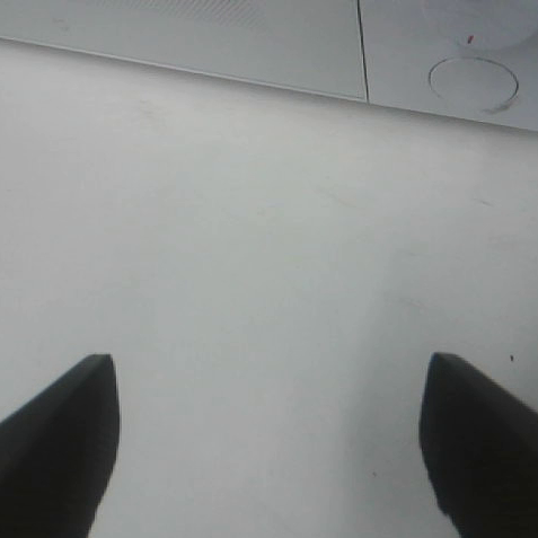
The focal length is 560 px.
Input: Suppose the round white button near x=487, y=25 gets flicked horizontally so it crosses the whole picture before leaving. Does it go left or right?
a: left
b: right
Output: a
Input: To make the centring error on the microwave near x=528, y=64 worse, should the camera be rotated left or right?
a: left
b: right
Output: a
